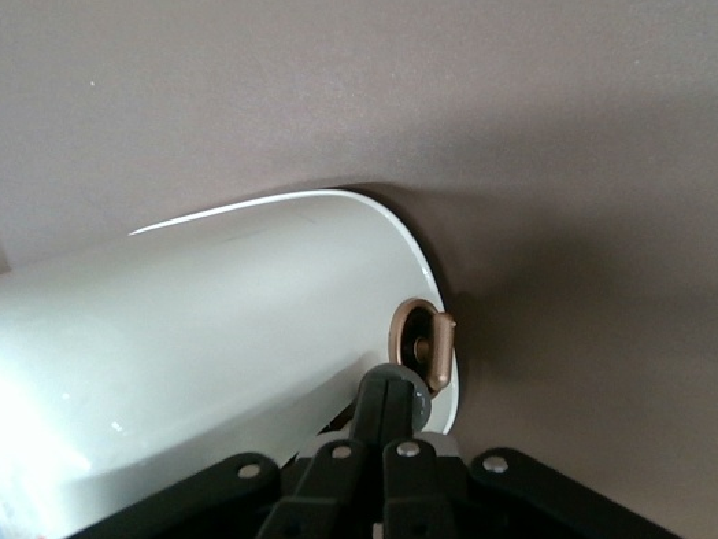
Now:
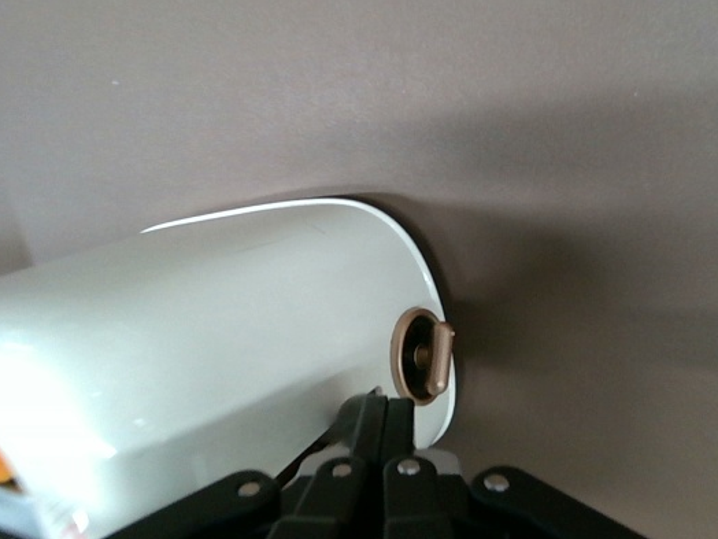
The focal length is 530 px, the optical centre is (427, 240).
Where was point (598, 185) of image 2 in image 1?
[598, 163]
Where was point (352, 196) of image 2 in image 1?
[343, 187]
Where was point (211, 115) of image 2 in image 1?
[194, 111]
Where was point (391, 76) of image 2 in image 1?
[379, 60]
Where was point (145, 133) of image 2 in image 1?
[126, 134]
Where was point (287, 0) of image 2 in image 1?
out of view
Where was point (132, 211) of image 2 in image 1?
[115, 216]
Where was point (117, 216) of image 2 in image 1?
[100, 221]
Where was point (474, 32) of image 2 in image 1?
[464, 9]
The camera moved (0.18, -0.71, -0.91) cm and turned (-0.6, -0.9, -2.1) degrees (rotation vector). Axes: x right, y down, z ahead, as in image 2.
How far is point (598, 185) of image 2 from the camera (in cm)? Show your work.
Match in image 1: (598, 163)
Lens distortion: small
With the camera's turn undone = (598, 163) rotated by (0.6, 0.9, 2.1) degrees = (610, 163)
Shift in y = 163 - 185 = -22 px
Pixels from centre = 163 - 240 = -77 px
Depth = (focal length * move down - pixels from centre * move ahead) / shift = (530 * (-0.71) - (-77) * (-0.91)) / (-22) = (-376.3 - 70.07) / (-22) = -446.37 / (-22) = 20.3 cm
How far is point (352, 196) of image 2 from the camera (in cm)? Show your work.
Match in image 1: (343, 187)
Lens distortion: small
With the camera's turn undone = (343, 187) rotated by (0.6, 0.9, 2.1) degrees = (354, 179)
Shift in y = 179 - 196 = -17 px
Pixels from centre = 179 - 240 = -61 px
Depth = (focal length * move down - pixels from centre * move ahead) / shift = (530 * (-0.71) - (-61) * (-0.91)) / (-17) = (-376.3 - 55.51) / (-17) = -431.81 / (-17) = 25.4 cm
